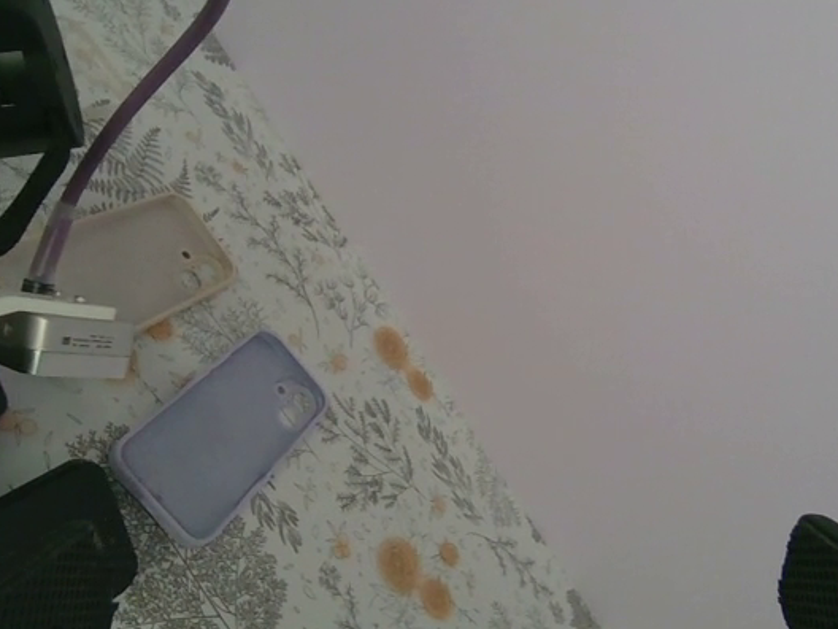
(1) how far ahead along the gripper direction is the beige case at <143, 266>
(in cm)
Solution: 33.3 cm
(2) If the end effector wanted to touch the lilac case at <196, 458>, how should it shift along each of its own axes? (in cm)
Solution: Left 15.3 cm; down 17.5 cm; forward 25.3 cm
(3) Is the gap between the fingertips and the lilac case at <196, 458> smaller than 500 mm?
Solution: Yep
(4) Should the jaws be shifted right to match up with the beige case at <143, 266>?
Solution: Nope
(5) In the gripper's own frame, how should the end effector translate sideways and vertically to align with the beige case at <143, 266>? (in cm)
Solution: Left 20.1 cm; down 8.4 cm
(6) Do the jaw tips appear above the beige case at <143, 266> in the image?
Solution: Nope
